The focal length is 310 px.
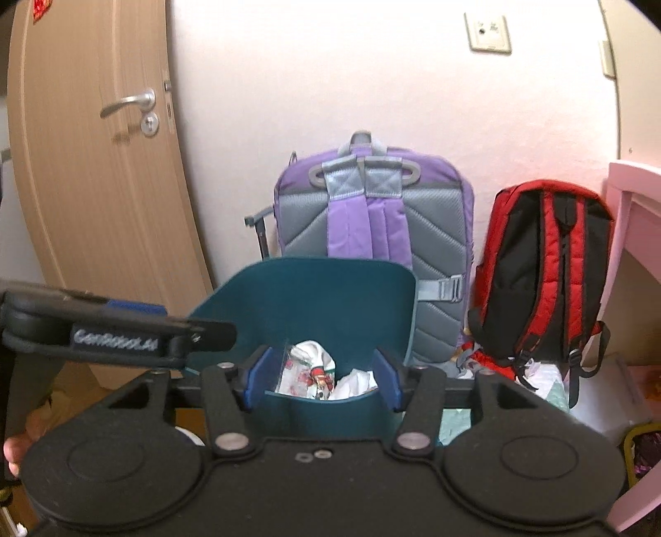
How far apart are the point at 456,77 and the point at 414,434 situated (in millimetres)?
598

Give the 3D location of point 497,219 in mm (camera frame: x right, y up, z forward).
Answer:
(304, 108, 477)

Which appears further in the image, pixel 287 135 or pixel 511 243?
pixel 287 135

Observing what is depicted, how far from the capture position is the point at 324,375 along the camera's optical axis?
0.396 m

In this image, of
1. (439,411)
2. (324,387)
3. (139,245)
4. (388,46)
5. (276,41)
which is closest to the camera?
(439,411)

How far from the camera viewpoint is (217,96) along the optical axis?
1.961ft

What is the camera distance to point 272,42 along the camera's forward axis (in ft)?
1.652

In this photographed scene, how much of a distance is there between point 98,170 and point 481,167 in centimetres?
91.7

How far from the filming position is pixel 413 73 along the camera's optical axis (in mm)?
462

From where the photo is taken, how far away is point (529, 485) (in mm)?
37

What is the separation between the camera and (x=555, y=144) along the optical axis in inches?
16.57

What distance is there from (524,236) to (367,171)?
1.038 feet

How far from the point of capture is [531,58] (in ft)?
1.170

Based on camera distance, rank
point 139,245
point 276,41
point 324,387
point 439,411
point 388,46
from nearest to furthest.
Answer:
point 439,411, point 324,387, point 388,46, point 276,41, point 139,245

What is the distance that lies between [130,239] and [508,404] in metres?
0.878

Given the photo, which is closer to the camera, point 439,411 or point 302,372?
point 439,411

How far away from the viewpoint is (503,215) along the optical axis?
1.522 ft

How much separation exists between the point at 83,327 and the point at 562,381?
2.346 feet

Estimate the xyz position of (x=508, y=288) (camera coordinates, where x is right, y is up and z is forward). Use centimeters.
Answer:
(33.1, -1.4, 48.6)

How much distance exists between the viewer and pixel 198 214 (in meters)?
0.771

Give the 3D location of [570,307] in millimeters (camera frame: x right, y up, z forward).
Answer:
(448, -49, 429)

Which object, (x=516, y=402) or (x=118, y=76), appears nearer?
(x=516, y=402)

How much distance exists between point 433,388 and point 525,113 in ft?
1.931
